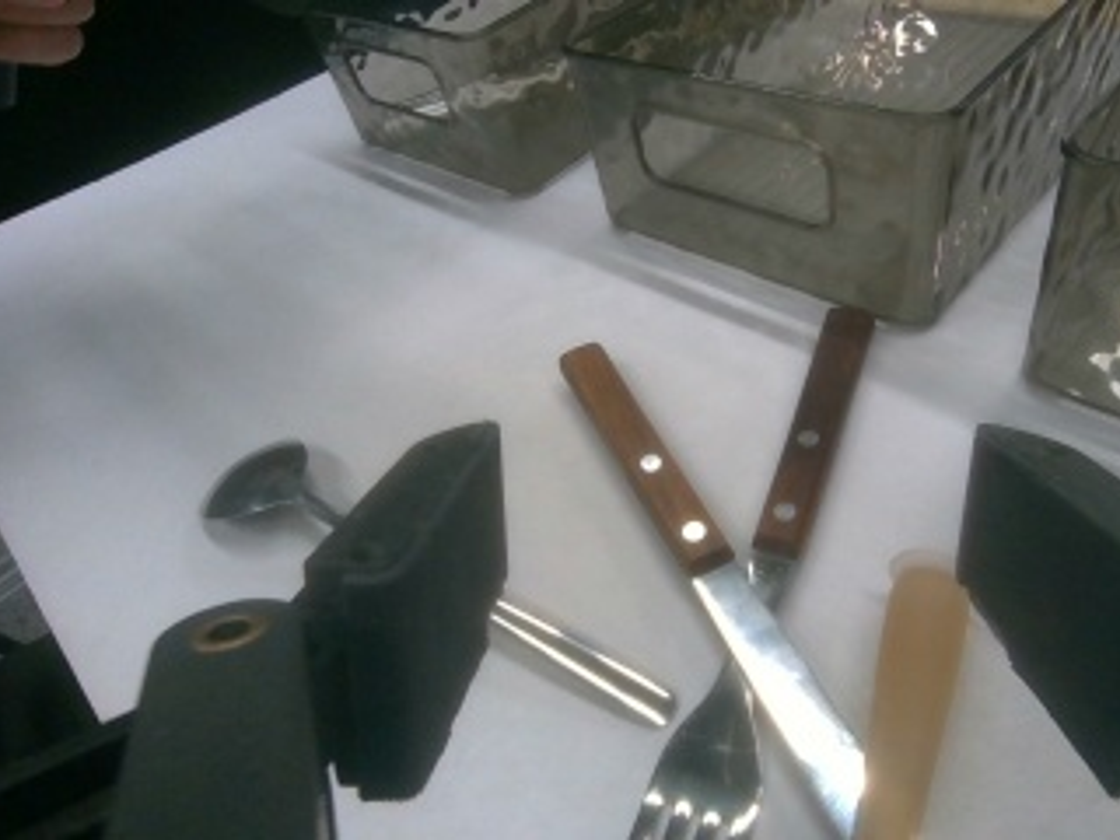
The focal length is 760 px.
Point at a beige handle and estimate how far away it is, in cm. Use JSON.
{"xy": [915, 691], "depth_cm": 16.0}
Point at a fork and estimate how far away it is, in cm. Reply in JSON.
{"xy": [712, 771], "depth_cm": 16.6}
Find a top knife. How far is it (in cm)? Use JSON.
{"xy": [705, 568], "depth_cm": 19.7}
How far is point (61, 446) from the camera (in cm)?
29.1
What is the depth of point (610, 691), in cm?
18.6
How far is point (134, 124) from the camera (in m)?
0.789
